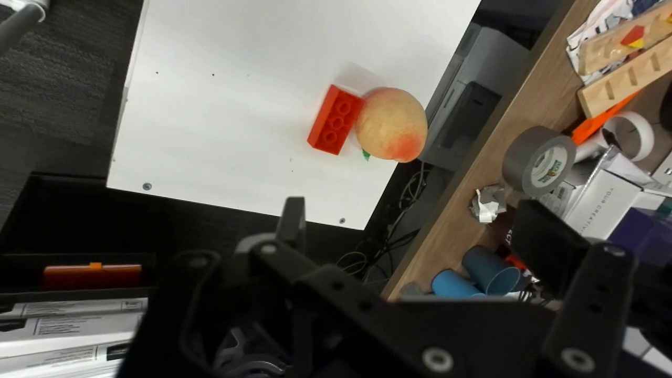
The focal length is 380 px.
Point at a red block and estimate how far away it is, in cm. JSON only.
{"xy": [342, 105], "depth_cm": 38.8}
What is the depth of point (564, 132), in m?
0.695
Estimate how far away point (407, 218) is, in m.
1.688
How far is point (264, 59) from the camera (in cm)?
35.1
